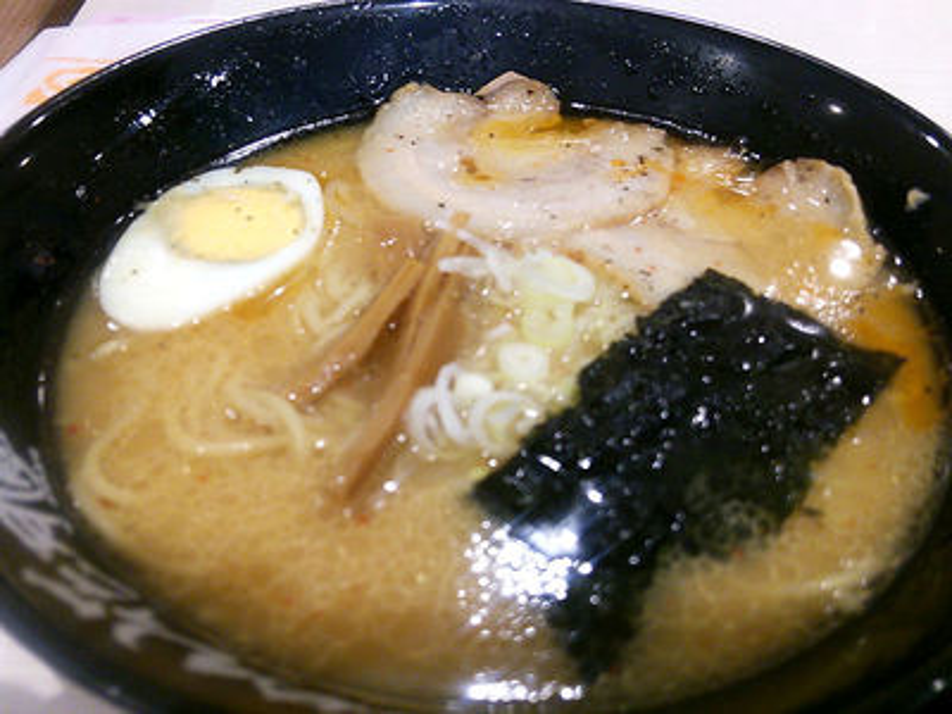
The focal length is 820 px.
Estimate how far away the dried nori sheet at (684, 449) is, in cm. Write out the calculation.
Edge pixels: (565, 649), (895, 354)
Actual size ≈ 8.1 cm
Size in the image = √((895 − 565)² + (649 − 354)²) = 443 px
Depth = focal length × actual size ÷ size in the image = 820 × 8.1 ÷ 443 = 15.0 cm
